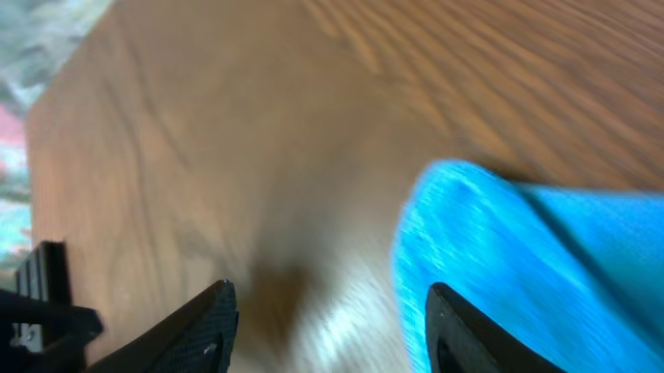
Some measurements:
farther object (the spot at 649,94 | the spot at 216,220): spot at 216,220
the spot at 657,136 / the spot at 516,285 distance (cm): 9.7
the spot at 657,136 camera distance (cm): 15.8
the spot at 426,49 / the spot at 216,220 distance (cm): 21.2
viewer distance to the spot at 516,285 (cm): 16.1
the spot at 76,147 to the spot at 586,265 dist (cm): 56.5
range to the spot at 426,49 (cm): 23.3
